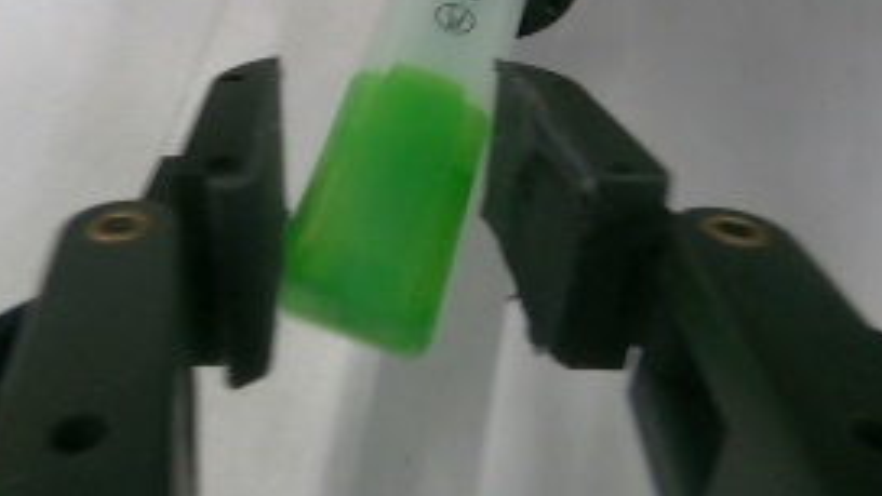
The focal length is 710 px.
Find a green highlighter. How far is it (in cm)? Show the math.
Position in the image: (377, 225)
Edge pixels: (361, 69), (490, 104)
Span in the image = sqrt((490 - 361)**2 + (104 - 69)**2) = 134 px
Actual span ~ 2.0 cm
Depth = focal length * actual span / span in the image = 710 * 2.0 / 134 = 10.6 cm
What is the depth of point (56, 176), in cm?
17.5
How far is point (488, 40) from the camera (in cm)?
12.3
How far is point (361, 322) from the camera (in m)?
0.099
